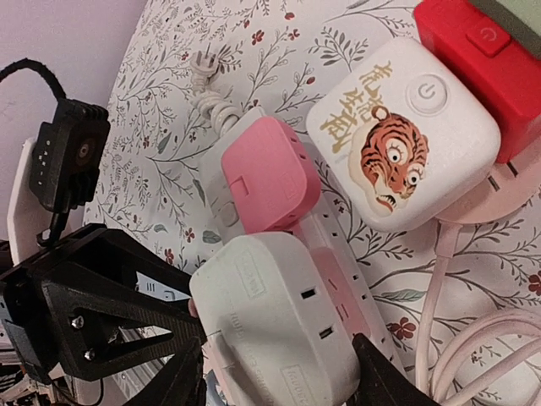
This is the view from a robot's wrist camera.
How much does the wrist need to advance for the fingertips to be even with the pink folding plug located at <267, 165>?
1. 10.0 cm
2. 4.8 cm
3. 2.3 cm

1

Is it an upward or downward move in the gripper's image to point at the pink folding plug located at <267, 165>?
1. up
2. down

1

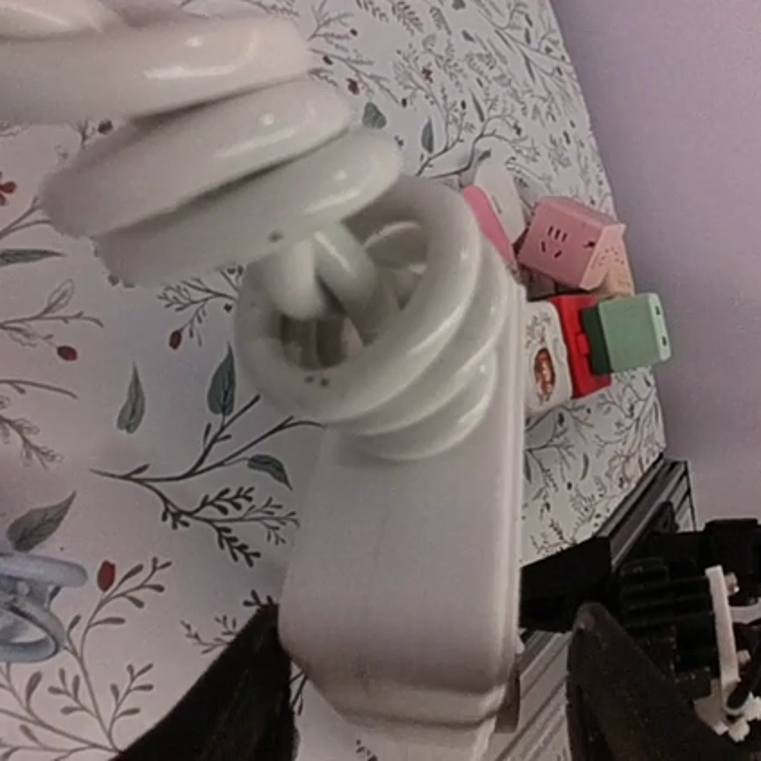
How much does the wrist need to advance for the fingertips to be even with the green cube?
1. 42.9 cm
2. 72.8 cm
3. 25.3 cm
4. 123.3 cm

3

